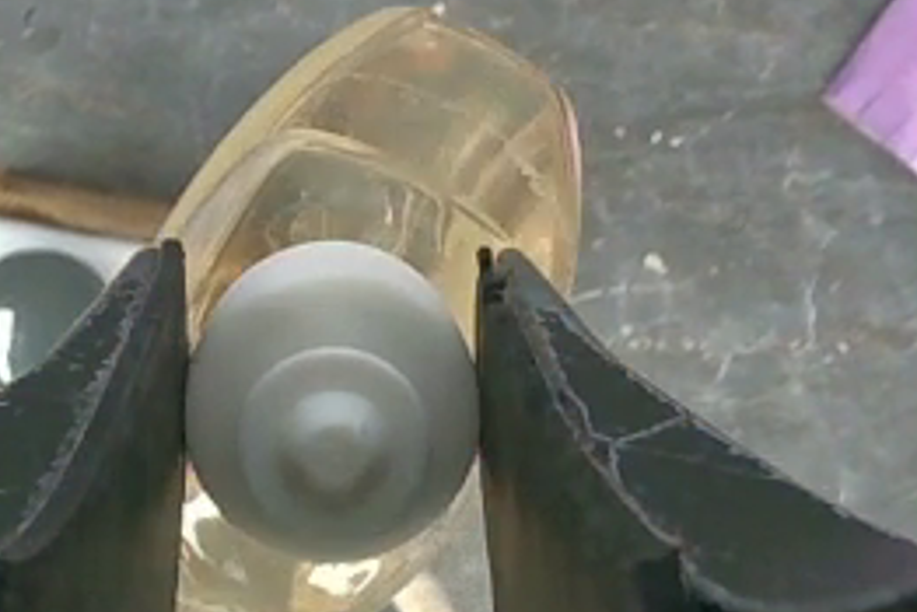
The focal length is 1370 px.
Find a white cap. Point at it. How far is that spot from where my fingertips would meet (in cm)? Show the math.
Where the fingertips would meet: pixel (336, 299), depth ≈ 14.9 cm
White cap: pixel (334, 382), depth ≈ 12.9 cm
Forward = object depth - fingertip depth = 12.9 - 14.9 = -2.0 cm
Right of the fingertips ≈ 0.0 cm
Down from the fingertips ≈ 0.6 cm
Distance = sqrt(forward^2 + right^2 + down^2) = sqrt((-2.0)^2 + 0.0^2 + 0.6^2) = 2.1 cm
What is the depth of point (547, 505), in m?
0.10
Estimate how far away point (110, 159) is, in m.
0.51
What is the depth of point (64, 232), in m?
0.35
